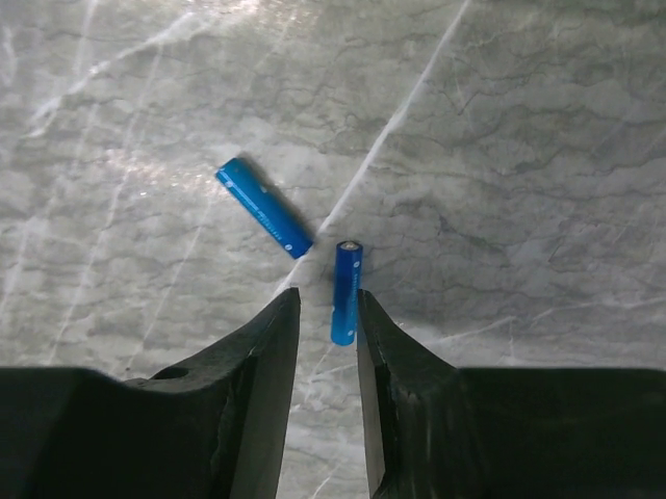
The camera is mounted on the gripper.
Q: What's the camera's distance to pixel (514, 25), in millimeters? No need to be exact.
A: 124 millimetres
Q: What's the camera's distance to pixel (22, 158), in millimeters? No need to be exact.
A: 159 millimetres
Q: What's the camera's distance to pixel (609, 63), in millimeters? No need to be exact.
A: 126 millimetres
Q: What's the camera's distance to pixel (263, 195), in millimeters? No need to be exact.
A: 147 millimetres
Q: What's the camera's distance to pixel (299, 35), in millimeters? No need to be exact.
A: 132 millimetres
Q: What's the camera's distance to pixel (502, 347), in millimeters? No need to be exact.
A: 171 millimetres
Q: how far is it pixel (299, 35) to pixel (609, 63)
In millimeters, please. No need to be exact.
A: 98 millimetres
